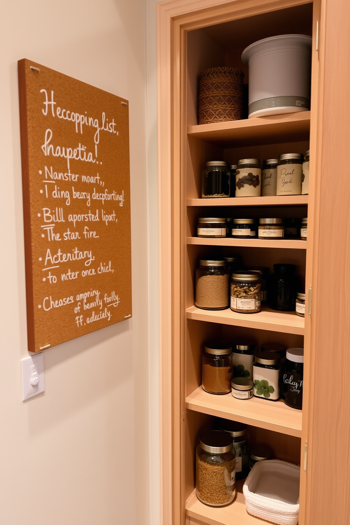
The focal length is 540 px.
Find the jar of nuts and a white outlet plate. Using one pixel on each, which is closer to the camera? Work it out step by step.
Jar of nuts: at (245, 292), depth ≈ 155.3 cm
White outlet plate: at (32, 376), depth ≈ 121.8 cm
Depths: 121.8 < 155.3
Answer: white outlet plate
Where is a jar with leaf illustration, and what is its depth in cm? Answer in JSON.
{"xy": [266, 376], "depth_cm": 158.2}
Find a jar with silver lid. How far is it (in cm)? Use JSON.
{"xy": [305, 174], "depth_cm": 143.2}
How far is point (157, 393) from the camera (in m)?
1.606
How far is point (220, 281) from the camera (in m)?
1.594
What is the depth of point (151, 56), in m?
1.500
